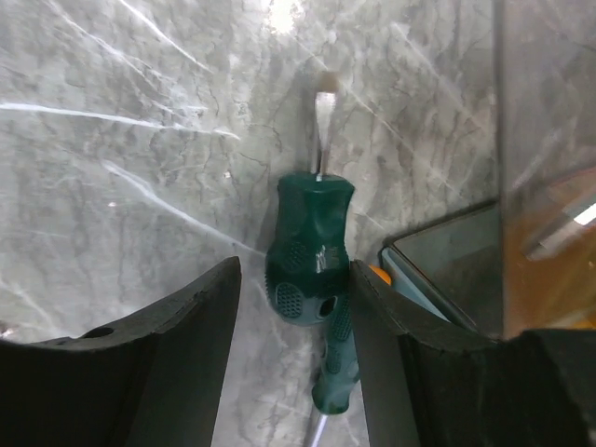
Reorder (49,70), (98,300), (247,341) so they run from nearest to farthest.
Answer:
(49,70), (98,300), (247,341)

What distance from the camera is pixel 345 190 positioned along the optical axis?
5.43 inches

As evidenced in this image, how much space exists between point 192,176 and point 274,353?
101 millimetres

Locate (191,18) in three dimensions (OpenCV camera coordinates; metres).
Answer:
(-0.038, -0.068, 0.121)

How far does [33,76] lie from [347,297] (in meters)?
0.137

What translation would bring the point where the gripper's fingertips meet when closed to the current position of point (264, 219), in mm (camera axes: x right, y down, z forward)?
(-12, -19, 7)

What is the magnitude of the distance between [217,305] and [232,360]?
0.265ft

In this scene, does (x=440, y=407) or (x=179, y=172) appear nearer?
(x=440, y=407)

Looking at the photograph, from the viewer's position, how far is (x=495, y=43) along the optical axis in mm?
152

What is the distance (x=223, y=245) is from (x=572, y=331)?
0.447 feet

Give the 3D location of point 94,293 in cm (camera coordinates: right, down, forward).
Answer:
(-8.7, 3.0, 15.0)

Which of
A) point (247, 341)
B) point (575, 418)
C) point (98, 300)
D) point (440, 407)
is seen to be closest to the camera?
point (575, 418)

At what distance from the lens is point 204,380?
0.100 metres

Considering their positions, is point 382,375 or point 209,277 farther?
point 209,277

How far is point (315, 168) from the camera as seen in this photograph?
15.2 centimetres

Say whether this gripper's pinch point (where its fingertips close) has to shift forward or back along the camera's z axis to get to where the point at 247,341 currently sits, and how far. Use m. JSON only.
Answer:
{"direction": "forward", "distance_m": 0.031}

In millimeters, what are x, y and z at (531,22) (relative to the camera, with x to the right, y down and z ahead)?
(95, -84, 153)

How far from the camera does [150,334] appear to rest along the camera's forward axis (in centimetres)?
7.4

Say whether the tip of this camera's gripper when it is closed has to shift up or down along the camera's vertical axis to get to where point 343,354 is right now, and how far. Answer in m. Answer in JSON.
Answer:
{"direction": "down", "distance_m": 0.044}

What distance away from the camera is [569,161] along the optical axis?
0.189 m

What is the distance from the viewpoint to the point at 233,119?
137 mm

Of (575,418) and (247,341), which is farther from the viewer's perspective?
(247,341)

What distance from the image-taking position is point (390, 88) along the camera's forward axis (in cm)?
14.8

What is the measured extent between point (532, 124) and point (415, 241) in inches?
3.10

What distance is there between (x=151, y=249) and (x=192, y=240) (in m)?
0.016

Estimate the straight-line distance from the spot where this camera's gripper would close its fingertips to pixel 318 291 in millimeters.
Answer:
15

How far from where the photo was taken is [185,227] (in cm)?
14.9
